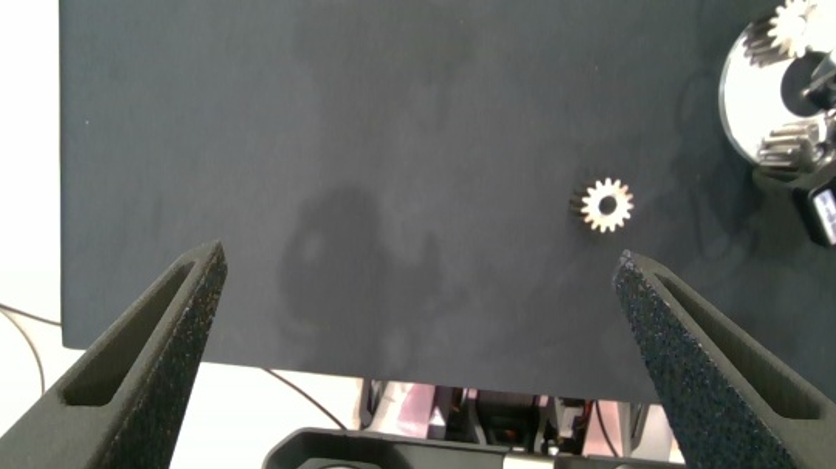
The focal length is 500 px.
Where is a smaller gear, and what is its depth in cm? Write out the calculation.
Location: (601, 203)
Edges: (593, 185), (619, 228)
Apparent size = √((619 − 593)² + (228 − 185)²) = 50 px
Physical size ≈ 3.9 cm
Distance = focal length × physical size / apparent size = 500 × 3.9 / 50 = 39.0 cm
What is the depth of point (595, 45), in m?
0.390
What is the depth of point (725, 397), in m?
0.084
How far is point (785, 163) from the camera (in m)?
0.400
